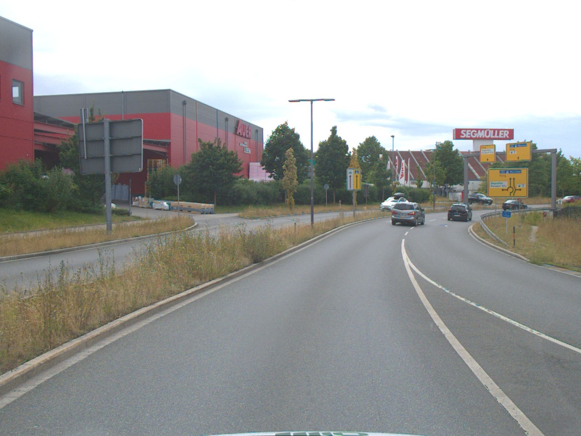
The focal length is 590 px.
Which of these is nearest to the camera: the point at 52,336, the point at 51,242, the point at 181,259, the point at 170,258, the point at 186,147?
the point at 52,336

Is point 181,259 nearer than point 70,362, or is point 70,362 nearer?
point 70,362

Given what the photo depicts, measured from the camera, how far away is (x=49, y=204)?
3340cm

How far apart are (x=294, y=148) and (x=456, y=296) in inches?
2203

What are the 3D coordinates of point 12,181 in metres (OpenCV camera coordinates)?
(-15.12, -1.89, 31.92)

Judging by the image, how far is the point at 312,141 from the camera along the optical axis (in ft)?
105

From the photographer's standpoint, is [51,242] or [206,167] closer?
[51,242]

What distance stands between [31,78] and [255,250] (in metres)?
30.8

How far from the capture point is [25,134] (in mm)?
39428

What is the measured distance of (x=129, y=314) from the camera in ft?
27.7

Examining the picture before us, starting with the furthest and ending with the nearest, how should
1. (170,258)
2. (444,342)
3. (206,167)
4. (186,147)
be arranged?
1. (186,147)
2. (206,167)
3. (170,258)
4. (444,342)

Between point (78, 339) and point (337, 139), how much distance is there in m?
71.5

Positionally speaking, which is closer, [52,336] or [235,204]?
[52,336]

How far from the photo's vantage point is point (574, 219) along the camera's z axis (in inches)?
1442

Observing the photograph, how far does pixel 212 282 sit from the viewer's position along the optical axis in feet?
39.6

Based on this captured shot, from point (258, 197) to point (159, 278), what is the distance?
51963 millimetres

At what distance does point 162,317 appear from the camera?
341 inches

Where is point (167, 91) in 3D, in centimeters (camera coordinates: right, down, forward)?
(-1293, -1261, 6150)

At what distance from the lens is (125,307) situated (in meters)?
8.80

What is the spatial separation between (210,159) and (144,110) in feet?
41.5

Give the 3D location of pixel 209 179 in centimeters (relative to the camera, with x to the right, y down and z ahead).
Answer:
(-757, -344, 5456)

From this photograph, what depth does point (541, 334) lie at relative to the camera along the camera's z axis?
8.06 m

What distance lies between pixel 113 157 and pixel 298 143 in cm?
4138
